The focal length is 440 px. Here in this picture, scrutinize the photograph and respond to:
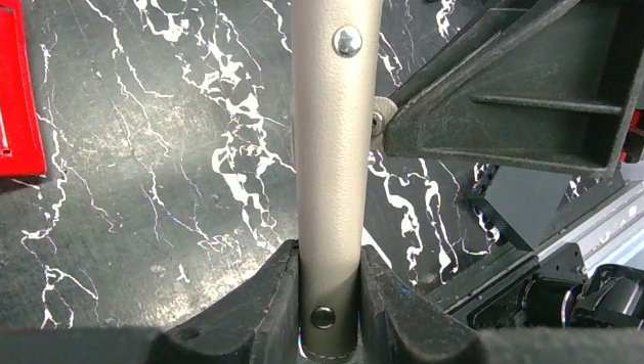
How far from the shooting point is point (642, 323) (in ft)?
1.235

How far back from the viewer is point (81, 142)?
1.085ft

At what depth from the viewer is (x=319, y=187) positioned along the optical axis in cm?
11.1

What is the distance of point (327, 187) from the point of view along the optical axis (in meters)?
0.111

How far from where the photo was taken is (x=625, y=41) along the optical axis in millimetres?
140

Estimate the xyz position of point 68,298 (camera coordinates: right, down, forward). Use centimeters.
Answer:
(-18.4, 8.4, 32.1)

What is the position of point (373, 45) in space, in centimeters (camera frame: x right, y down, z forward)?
(1.2, -3.2, 10.4)

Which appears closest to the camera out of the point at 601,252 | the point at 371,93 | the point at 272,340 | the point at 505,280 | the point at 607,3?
the point at 272,340

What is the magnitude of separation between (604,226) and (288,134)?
475 millimetres

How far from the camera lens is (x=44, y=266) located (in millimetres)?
316

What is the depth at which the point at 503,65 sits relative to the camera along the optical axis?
0.150m

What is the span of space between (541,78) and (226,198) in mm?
276

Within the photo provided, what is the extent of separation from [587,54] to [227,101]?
0.945 ft

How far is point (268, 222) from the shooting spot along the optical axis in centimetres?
38.9

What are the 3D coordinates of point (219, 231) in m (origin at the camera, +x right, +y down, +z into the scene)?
(-0.085, 0.042, 0.370)

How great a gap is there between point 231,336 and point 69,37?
1.102 feet

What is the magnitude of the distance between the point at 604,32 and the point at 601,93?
0.80 inches

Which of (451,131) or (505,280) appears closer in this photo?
(451,131)

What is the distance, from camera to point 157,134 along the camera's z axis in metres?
0.354

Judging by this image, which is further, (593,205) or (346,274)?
(593,205)

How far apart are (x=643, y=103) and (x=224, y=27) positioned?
31.9 centimetres

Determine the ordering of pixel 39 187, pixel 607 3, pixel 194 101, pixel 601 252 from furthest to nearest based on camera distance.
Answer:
1. pixel 601 252
2. pixel 194 101
3. pixel 39 187
4. pixel 607 3

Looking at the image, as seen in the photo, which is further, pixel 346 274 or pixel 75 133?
pixel 75 133
